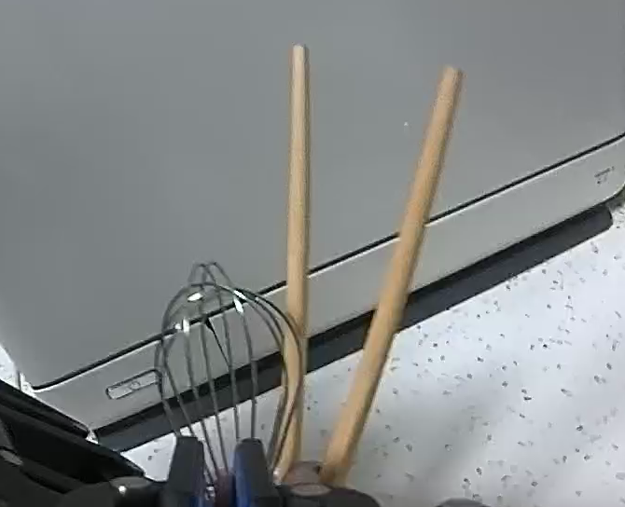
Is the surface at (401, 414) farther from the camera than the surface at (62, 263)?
yes
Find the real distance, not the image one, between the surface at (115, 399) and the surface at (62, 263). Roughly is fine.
9 cm
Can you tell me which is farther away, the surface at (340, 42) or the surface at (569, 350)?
the surface at (569, 350)
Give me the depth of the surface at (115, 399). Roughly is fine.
35 cm
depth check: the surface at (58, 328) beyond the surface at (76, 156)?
yes
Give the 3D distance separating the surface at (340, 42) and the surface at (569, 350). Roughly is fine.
20 cm
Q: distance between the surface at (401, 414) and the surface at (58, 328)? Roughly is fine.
18 cm
